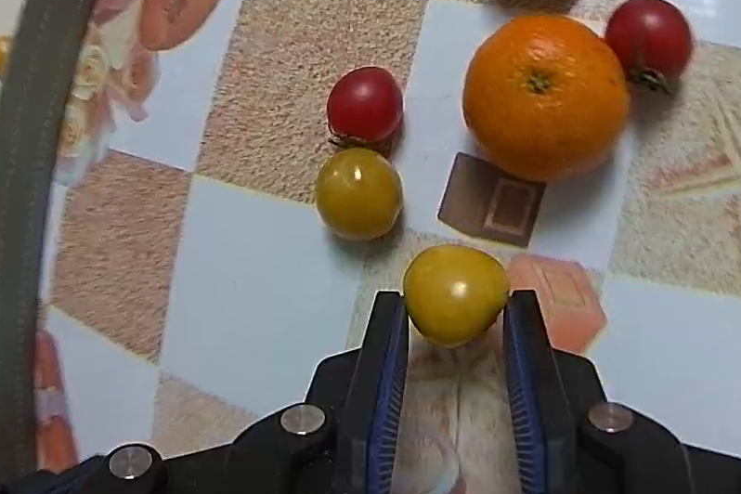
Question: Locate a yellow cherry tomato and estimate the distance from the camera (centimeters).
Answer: (455, 291), 12cm

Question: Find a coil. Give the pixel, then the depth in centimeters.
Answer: No coil in view, so I can't say.

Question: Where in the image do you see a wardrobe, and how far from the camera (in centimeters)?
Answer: I can't tell, because I don't see any wardrobe.

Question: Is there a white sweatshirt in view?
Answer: No

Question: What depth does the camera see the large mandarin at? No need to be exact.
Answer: 12cm

